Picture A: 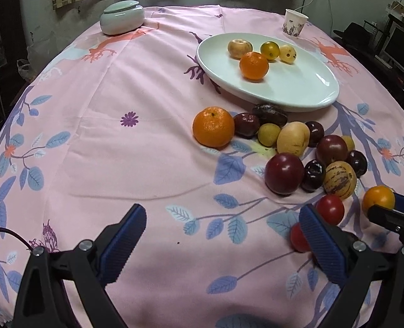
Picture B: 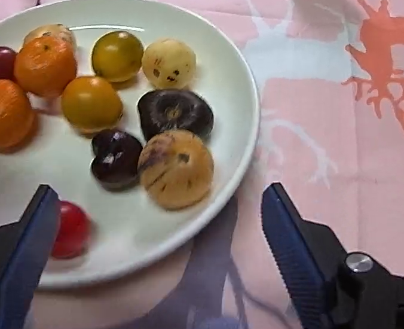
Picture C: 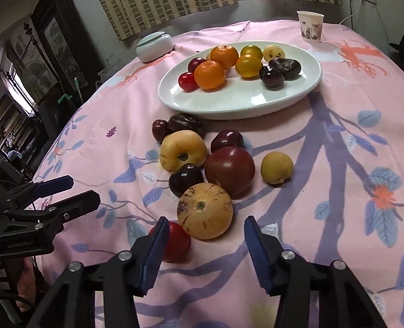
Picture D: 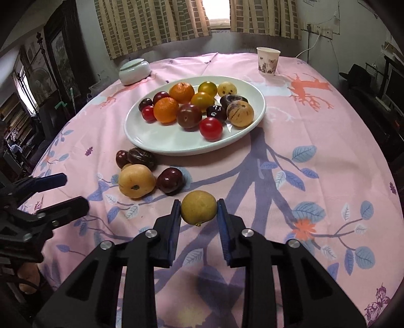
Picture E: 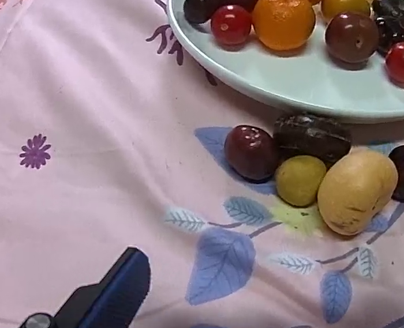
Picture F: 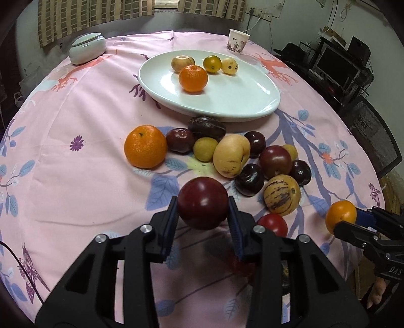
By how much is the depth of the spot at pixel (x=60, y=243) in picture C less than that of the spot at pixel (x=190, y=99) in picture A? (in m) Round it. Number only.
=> 0.10
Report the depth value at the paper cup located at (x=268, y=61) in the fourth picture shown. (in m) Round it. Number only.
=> 0.34
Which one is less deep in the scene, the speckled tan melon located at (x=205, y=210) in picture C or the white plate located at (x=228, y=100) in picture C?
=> speckled tan melon
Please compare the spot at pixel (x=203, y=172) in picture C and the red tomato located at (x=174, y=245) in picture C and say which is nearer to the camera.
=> red tomato located at (x=174, y=245) in picture C
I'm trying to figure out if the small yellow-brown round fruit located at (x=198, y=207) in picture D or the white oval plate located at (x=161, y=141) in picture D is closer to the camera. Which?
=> small yellow-brown round fruit
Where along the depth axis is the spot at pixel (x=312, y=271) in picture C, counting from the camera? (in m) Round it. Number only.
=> 0.06
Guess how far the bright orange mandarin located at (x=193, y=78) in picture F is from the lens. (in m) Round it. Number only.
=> 0.21
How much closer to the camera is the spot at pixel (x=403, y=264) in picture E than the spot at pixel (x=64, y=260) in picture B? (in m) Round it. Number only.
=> 0.03
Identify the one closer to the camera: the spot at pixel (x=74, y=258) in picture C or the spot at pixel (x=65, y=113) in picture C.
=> spot at pixel (x=74, y=258) in picture C
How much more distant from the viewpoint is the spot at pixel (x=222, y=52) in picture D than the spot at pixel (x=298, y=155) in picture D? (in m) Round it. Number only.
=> 0.75
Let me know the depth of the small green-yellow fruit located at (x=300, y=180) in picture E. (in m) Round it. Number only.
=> 0.18
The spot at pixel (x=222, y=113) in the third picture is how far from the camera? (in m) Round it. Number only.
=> 0.18
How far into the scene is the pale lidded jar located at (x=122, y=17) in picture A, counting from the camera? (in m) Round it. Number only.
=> 0.39
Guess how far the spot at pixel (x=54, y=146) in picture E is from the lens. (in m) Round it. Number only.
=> 0.22
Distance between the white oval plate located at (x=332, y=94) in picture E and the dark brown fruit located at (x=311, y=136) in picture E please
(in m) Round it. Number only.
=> 0.06
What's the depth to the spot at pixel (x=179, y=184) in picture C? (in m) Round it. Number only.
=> 0.15
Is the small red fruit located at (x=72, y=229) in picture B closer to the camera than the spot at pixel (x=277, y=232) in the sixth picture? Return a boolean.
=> false
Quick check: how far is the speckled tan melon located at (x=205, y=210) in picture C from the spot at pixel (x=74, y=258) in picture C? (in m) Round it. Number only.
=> 0.17
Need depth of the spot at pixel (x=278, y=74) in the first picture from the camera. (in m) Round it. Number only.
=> 0.30
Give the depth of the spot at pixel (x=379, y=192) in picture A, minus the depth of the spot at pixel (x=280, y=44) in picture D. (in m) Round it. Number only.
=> -0.62
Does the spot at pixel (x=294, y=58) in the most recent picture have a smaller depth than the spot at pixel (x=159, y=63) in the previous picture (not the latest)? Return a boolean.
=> false
